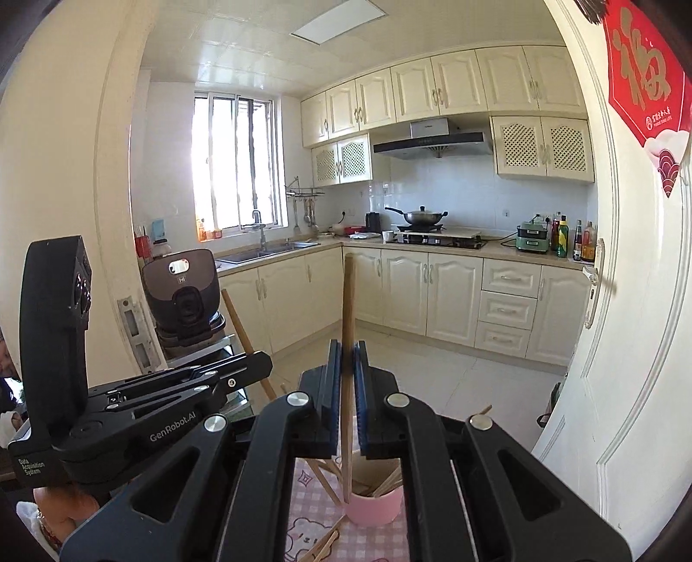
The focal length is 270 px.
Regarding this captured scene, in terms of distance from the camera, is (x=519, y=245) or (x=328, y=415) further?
(x=519, y=245)

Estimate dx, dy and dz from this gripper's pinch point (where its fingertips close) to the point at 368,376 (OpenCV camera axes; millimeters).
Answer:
(8, -2, -36)

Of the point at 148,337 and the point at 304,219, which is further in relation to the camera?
the point at 304,219

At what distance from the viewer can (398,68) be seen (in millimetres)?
1638

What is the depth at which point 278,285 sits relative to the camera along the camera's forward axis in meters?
1.858

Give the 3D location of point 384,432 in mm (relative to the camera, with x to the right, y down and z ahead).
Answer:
(12, 45, 70)

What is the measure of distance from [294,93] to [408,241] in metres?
1.910

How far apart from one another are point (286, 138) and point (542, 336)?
109.73 inches

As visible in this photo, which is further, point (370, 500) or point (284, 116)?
point (284, 116)

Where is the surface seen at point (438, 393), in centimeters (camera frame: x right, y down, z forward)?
(56.2, 67.6, 144.3)

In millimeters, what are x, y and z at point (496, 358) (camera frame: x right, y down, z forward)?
(1083, 550, 1641)

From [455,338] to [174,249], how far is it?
7.235 feet

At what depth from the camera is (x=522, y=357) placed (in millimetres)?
1510

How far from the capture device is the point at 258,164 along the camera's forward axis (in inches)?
90.36

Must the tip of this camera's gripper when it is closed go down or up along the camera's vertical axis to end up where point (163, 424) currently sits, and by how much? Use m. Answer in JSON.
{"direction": "down", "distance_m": 0.017}

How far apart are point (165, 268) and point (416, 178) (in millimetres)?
2151

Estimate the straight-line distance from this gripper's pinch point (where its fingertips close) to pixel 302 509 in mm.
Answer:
338

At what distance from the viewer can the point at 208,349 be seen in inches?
33.91

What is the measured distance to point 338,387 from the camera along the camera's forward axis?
0.088 meters

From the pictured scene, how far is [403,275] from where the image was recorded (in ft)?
6.604

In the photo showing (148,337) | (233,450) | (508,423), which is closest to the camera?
(233,450)

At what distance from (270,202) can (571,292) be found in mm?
2589

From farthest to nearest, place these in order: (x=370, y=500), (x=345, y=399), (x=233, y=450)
(x=370, y=500)
(x=345, y=399)
(x=233, y=450)

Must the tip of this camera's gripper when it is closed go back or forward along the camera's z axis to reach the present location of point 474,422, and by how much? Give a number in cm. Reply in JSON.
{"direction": "back", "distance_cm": 6.4}

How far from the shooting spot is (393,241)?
2176 millimetres

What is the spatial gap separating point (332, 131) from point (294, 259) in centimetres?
131.9

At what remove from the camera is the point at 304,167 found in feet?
8.478
